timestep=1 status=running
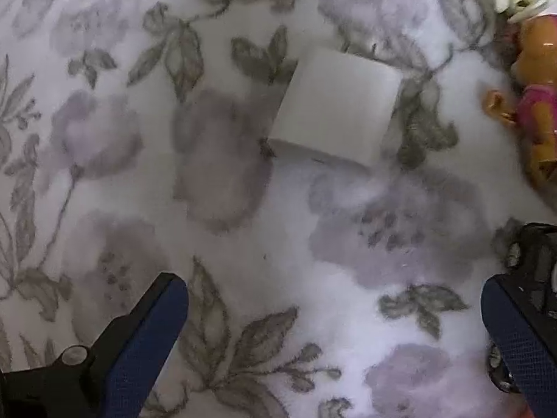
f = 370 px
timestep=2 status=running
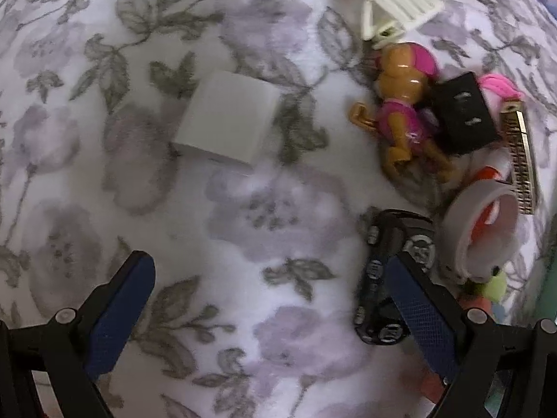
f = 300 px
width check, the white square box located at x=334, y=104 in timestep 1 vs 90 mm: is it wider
No
